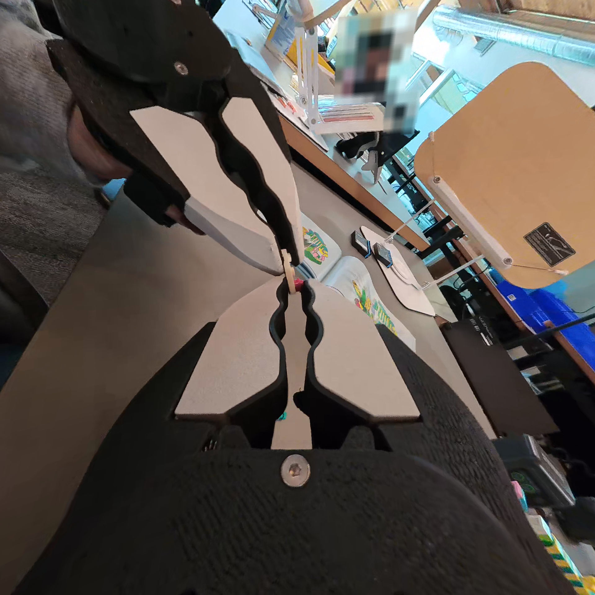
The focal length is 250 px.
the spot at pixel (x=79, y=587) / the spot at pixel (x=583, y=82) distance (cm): 530.2
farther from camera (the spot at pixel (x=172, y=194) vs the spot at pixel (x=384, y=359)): spot at pixel (x=172, y=194)
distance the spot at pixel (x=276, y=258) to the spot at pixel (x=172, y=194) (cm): 5.4
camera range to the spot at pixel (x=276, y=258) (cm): 12.8
